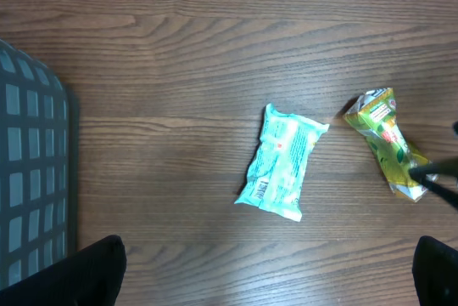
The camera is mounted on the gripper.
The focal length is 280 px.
How far should the hand move laterally to line up with the teal packet at x=291, y=134? Reply in plain English. -> I need to move sideways to line up with the teal packet at x=291, y=134, and the move is 3.2 cm to the right.
Tell me the gap between the fingertips and the white barcode at x=262, y=184. Reply in plain English. -> Distance from the fingertips to the white barcode at x=262, y=184: 23.3 cm.
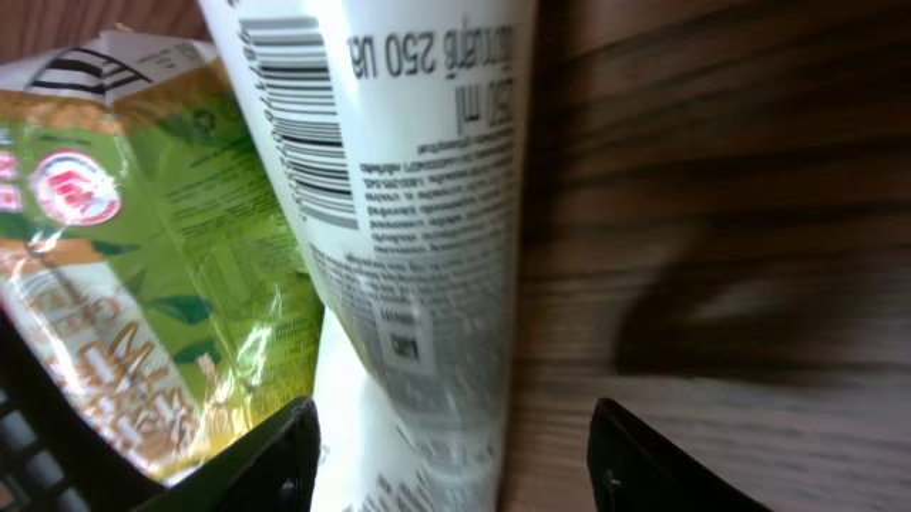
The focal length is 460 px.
How far should the hand move laterally to line up with the green packet at x=162, y=306? Reply in plain English. -> I need to move sideways to line up with the green packet at x=162, y=306, and the move is 7.1 cm to the left.
